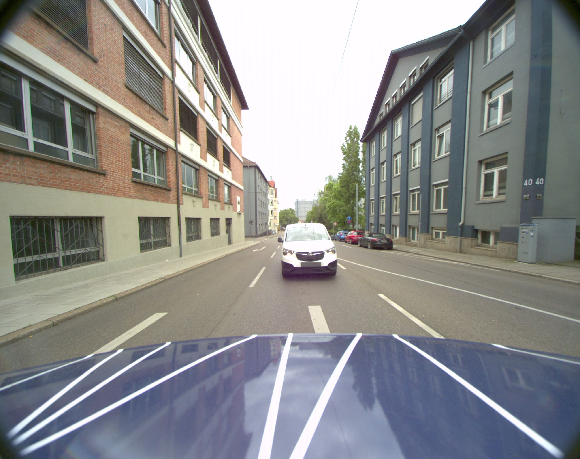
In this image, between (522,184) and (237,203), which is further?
(237,203)

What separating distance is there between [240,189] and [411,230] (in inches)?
771

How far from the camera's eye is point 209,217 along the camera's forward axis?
16121 mm

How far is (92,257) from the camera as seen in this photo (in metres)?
6.97

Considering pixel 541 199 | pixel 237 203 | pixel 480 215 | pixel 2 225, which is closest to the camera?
pixel 2 225

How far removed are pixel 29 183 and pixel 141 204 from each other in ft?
12.3

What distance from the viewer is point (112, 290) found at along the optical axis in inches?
231

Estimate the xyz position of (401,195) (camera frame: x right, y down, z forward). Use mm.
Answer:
(10369, -3438, 19218)

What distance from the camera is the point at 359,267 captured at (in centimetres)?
874

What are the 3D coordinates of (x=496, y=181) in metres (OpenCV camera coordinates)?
(10.71, -2.60, 10.64)

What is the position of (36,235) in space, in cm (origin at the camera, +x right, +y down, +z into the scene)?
(-667, 11, 534)

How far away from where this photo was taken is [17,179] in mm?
4854

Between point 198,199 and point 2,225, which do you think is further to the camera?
point 198,199

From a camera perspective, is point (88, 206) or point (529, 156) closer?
point (88, 206)

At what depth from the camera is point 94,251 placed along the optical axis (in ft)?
22.9

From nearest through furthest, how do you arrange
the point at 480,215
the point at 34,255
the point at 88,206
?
1. the point at 34,255
2. the point at 88,206
3. the point at 480,215

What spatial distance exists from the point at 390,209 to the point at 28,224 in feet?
77.2

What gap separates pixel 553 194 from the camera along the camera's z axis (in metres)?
8.79

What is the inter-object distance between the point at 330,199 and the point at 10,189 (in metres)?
47.1

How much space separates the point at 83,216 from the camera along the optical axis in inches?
249

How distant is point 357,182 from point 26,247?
1554 inches

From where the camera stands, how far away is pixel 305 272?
20.7 ft

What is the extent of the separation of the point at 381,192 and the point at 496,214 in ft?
45.0
